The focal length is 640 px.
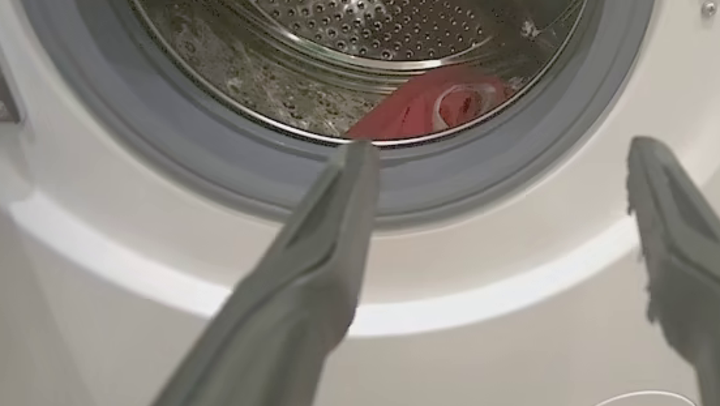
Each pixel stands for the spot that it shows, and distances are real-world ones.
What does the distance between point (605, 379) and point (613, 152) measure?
0.671ft

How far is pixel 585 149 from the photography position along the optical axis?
38.3 centimetres

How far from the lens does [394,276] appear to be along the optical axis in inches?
18.35

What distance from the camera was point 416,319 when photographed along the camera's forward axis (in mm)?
476

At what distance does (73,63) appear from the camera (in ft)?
1.244

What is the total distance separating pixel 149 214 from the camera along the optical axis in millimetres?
449

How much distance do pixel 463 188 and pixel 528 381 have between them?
0.593 feet

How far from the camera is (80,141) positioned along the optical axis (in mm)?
417

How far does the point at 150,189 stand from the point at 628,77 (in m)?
0.296

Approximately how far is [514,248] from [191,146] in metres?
0.213

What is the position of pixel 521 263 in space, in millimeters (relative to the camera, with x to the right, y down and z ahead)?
(110, 42, 445)

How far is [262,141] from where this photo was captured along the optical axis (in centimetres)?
45.2

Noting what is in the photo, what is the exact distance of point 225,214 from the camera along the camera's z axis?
445mm

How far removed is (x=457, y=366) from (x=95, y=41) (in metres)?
0.318

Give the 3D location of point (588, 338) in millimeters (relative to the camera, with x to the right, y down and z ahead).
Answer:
(164, 100, 466)

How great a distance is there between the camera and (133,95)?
395 mm

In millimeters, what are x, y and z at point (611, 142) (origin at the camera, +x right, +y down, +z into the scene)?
(152, -34, 375)

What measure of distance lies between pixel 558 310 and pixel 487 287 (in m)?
0.052
